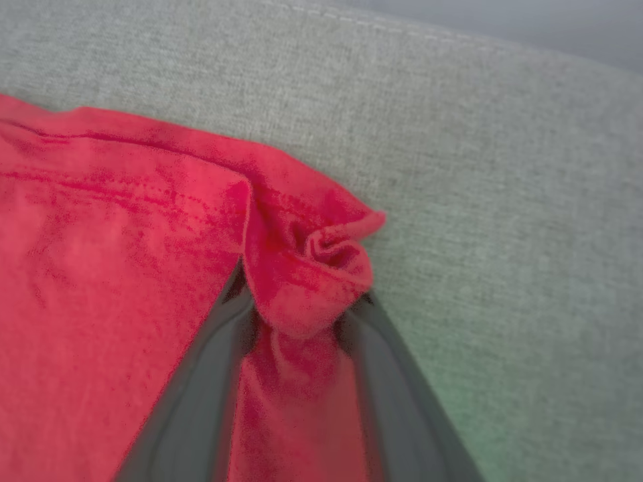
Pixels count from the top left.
In this image, the depth of the point at (589,199) is roughly 11.7 centimeters.
The point at (549,356) and the point at (471,383) sit about 2.6 centimeters from each other.
The 3D distance between the point at (388,183) and the point at (591,201) comes to 6.9 centimeters.
Taking depth into account, the point at (589,199) and the point at (474,387) are 7.5 centimeters apart.
Seen from the camera, the point at (471,383) lies at a depth of 10.5 centimeters.
